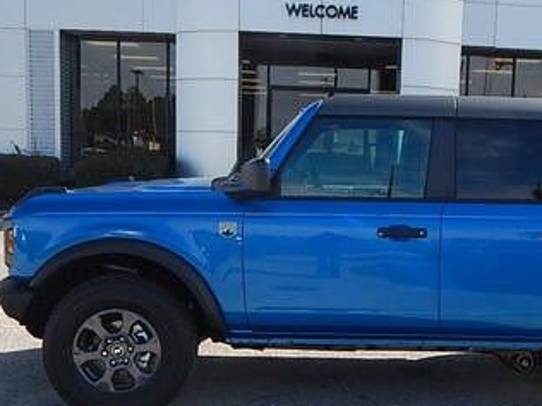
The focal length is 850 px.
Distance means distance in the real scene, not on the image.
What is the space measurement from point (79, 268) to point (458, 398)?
8.54 feet

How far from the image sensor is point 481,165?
498 centimetres

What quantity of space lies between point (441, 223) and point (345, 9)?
12.9m

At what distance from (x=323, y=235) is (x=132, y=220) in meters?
1.12

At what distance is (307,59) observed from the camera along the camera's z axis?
839 inches

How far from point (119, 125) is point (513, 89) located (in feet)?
30.6

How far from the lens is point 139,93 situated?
20.7 meters

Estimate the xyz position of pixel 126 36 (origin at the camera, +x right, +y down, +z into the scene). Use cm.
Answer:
(-330, -382, 2025)

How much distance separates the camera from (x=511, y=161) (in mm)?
4976

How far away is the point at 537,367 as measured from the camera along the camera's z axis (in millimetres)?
6193

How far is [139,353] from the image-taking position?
5.13 metres

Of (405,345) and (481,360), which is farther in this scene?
(481,360)

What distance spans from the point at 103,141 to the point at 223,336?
634 inches

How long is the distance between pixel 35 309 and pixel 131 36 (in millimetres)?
15667

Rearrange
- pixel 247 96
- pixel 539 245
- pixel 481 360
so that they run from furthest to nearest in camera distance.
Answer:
pixel 247 96 > pixel 481 360 > pixel 539 245

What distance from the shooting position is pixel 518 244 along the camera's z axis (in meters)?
4.84

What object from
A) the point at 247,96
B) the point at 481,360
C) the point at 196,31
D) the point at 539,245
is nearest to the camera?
the point at 539,245

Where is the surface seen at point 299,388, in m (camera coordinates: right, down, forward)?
(0.19, 1.28, 5.79)

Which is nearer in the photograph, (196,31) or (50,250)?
(50,250)

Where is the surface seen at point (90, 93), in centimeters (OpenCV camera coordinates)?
(-424, -258, 2081)

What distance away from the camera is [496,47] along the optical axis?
18313mm

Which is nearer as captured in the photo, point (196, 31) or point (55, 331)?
point (55, 331)

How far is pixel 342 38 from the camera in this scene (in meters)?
17.5
